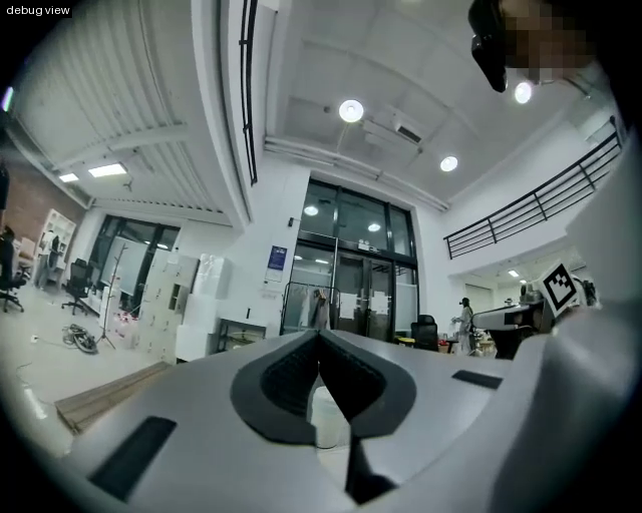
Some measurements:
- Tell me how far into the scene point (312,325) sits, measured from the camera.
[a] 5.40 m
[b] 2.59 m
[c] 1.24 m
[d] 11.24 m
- [b] 2.59 m
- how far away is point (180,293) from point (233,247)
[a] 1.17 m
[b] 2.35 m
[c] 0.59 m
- [a] 1.17 m
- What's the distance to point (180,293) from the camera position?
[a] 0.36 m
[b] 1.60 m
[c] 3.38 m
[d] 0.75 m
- [b] 1.60 m
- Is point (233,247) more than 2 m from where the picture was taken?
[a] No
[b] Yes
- [b] Yes
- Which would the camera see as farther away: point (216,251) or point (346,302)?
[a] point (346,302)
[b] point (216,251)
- [a] point (346,302)
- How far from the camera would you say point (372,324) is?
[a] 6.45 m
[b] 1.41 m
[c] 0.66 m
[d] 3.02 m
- [d] 3.02 m
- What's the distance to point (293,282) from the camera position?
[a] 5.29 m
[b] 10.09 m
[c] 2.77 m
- [c] 2.77 m
